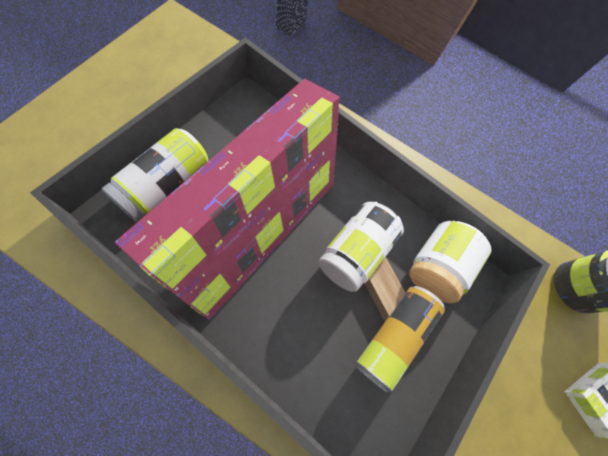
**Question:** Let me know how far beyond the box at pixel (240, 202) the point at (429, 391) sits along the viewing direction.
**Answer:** 4.8 inches

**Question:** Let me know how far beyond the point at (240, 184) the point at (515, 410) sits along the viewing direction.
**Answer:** 5.5 inches

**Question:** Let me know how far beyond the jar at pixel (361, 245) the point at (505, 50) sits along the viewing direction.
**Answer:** 57.5 inches

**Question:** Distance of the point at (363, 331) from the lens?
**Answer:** 19.1 inches

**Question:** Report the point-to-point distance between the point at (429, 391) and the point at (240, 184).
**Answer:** 15.4 inches

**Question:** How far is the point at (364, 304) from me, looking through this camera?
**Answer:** 19.7 inches

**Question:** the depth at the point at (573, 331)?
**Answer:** 20.9 inches

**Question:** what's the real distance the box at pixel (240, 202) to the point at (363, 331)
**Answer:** 10.8 inches

